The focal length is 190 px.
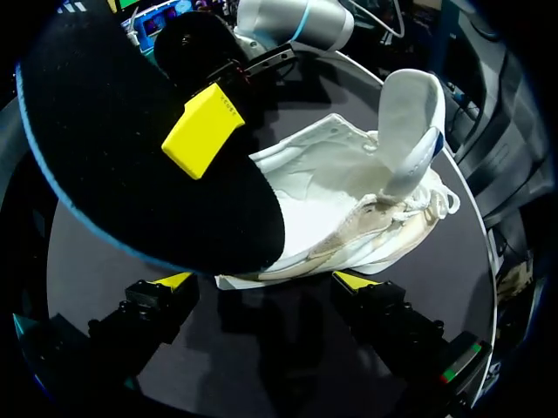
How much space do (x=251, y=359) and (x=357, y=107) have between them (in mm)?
428

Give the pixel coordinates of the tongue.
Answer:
(410,130)

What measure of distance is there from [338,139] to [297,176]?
47 mm

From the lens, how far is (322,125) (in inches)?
4.07

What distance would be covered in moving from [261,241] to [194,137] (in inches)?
2.39

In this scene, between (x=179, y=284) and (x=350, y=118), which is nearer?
(x=179, y=284)

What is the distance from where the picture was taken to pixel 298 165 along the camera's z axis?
13.7cm

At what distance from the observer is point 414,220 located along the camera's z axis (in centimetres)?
13.3

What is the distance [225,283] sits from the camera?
0.168m

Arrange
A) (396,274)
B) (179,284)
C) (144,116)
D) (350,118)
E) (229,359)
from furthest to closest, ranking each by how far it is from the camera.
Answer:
(350,118) → (396,274) → (229,359) → (179,284) → (144,116)

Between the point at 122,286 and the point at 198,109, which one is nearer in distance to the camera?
the point at 198,109

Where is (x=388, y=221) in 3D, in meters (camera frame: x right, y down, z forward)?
(0.070, 0.008, 0.096)

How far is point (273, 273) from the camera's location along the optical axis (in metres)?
0.104

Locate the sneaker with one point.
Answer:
(349, 210)

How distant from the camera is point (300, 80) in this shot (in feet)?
1.149

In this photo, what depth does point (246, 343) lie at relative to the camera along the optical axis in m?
0.144

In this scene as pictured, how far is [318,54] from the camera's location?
1.537ft

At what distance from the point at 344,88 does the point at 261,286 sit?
429mm

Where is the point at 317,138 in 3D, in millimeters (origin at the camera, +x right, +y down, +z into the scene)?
(30, -47, 114)
